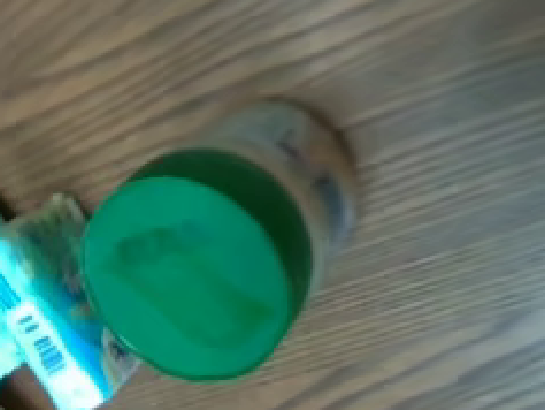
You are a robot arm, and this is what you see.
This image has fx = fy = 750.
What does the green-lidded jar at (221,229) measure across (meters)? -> 0.058 m
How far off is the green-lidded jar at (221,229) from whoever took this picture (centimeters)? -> 20.4 cm
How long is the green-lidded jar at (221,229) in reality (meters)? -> 0.099 m
